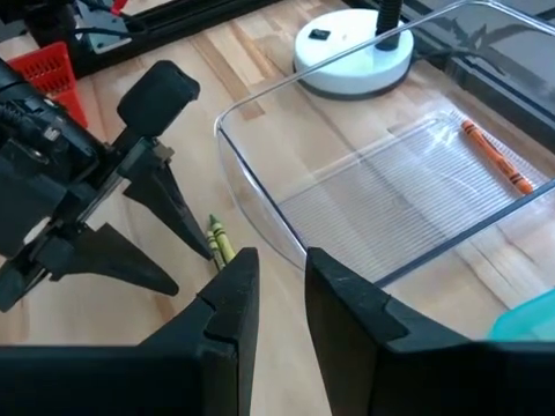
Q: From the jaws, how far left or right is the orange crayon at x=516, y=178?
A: right by 20 cm
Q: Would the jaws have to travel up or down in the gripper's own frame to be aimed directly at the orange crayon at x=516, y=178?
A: down
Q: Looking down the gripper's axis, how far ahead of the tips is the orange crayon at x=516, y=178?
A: approximately 19 cm
